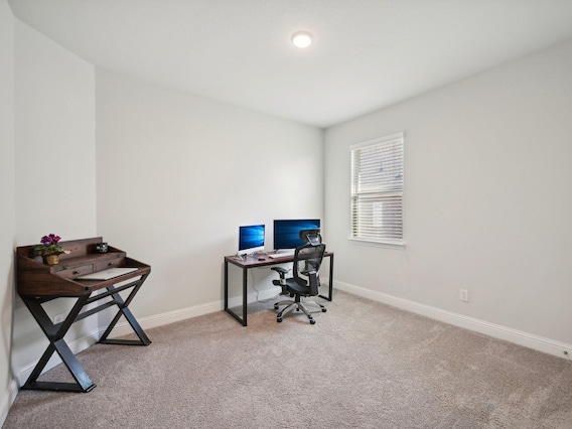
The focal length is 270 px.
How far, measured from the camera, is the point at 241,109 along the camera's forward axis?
3.56m

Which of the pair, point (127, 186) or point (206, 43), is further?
point (127, 186)

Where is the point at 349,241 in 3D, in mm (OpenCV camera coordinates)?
(990, 409, 4059)

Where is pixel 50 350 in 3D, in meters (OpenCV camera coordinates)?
(-1.62, 0.95, 1.94)

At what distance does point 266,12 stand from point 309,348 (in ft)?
8.92

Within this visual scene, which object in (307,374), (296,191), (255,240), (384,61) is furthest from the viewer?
(296,191)

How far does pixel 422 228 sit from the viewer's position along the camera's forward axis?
315cm

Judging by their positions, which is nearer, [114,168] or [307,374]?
[307,374]

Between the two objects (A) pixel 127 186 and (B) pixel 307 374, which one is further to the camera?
(A) pixel 127 186

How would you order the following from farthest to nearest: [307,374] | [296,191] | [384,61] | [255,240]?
[296,191] > [255,240] > [384,61] > [307,374]

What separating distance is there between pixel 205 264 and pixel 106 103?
195cm

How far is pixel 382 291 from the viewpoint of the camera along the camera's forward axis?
3.60m

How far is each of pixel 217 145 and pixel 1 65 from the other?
6.06ft

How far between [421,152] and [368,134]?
34.3 inches

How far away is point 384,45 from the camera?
2.20 m

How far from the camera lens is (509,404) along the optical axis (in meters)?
1.68

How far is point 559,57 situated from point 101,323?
4748 mm

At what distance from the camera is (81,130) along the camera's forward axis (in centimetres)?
247

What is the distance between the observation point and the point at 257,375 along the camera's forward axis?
2.07 metres

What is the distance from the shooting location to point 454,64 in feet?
8.08

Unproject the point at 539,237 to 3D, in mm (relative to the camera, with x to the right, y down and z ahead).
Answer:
(2261, 202, 2281)

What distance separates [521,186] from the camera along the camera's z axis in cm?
237

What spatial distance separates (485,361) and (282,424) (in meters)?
1.79
